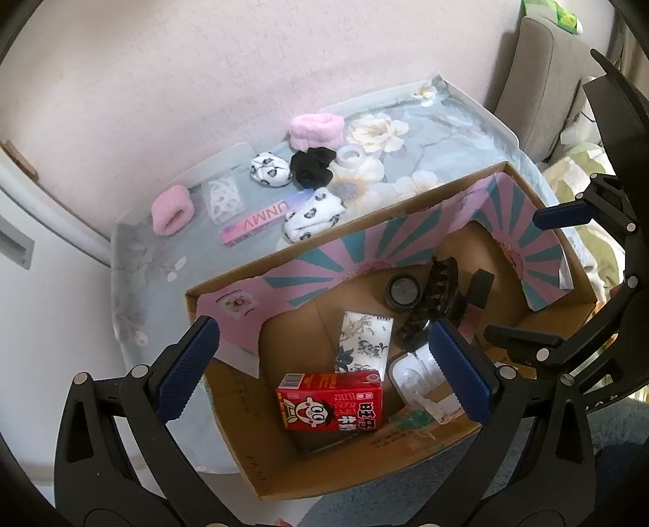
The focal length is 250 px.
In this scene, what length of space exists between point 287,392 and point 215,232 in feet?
0.709

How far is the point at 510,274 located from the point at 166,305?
451mm

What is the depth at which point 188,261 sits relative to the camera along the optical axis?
0.281 m

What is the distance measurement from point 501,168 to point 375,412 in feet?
0.928

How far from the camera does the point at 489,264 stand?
28.5 cm

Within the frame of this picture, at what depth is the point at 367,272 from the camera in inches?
10.98

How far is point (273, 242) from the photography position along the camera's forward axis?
0.297 m

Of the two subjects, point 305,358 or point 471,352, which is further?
point 305,358

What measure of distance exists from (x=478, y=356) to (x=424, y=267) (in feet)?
0.753

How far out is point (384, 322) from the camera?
249 mm

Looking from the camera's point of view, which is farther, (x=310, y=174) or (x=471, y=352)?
(x=310, y=174)

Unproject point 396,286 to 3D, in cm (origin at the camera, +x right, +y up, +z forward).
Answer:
(8.4, -2.3, 27.0)

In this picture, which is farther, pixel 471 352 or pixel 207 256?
pixel 207 256

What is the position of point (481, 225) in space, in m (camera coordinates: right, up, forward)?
(0.227, 0.058, 0.299)

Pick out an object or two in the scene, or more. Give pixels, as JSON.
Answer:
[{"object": "glossy red milk carton", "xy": [331, 401]}, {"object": "open brown cardboard box", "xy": [410, 211]}]

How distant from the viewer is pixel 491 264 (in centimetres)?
28.4

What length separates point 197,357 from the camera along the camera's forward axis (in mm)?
82

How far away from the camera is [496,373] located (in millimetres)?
61
